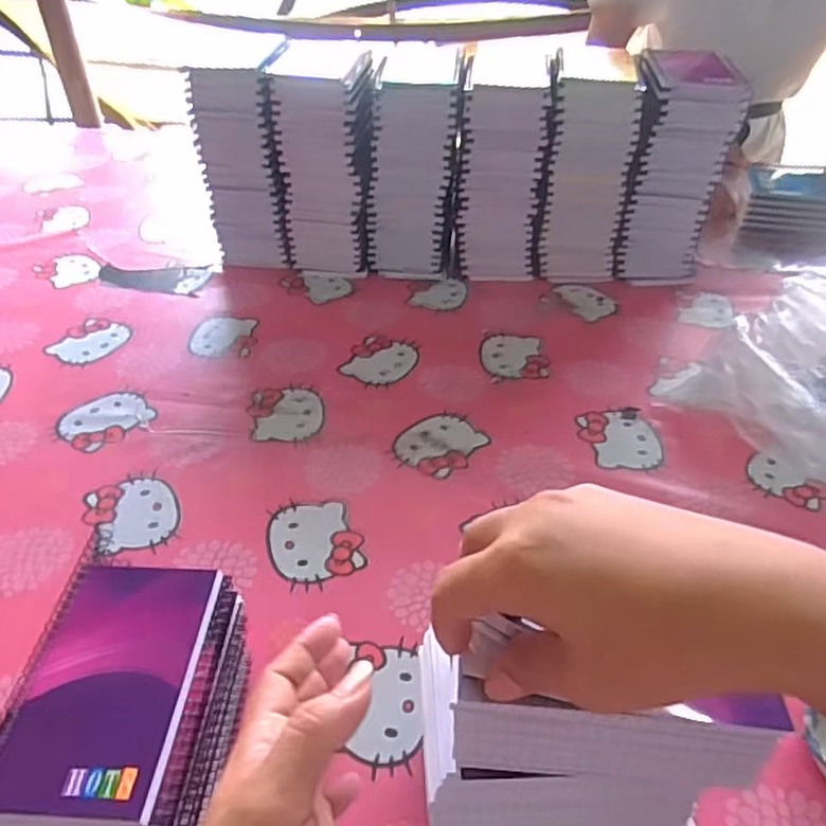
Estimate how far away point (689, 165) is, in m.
0.743
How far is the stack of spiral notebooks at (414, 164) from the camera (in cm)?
81.3
